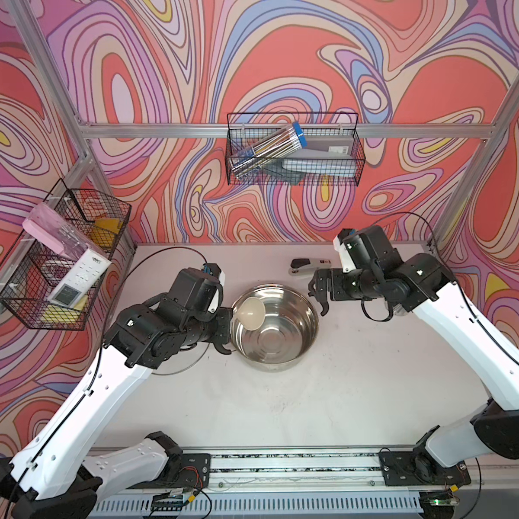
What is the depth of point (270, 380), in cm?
88.9
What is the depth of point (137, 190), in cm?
108.3
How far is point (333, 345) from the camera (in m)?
0.960
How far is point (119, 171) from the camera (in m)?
1.019
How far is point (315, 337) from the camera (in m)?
0.853
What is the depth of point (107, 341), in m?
0.421
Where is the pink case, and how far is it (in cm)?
(66, 236), 73.4 cm
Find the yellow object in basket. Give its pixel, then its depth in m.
(104, 232), 0.790 m
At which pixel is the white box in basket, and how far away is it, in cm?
(329, 155), 90.0 cm
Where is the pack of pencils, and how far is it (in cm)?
(292, 139), 79.1 cm
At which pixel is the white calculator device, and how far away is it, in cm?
(70, 290), 70.2 cm
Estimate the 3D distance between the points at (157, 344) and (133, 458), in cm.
29.1
